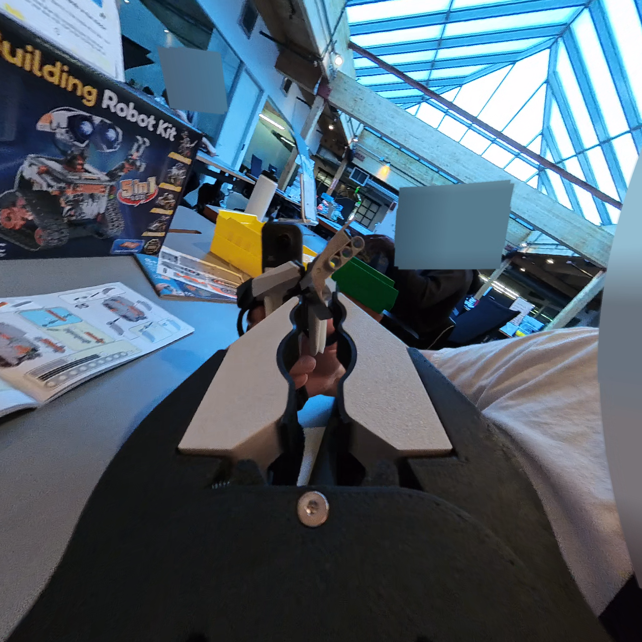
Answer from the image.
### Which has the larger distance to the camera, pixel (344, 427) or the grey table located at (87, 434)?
the grey table located at (87, 434)

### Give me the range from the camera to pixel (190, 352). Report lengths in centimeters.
34 cm

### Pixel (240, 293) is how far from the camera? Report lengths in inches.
9 in

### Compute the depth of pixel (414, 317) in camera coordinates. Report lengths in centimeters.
118 cm

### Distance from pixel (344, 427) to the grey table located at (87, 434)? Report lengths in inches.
9 in

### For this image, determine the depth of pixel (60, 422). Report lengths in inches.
8 in

